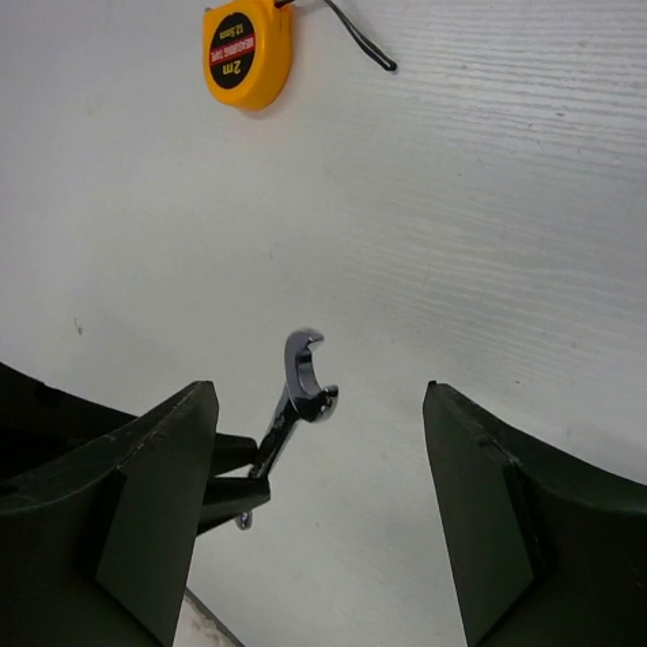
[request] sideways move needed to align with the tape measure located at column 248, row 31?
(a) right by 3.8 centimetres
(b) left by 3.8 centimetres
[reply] b
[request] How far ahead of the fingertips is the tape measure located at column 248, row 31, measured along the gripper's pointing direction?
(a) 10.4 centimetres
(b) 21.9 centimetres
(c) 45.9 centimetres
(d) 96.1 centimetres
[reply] b
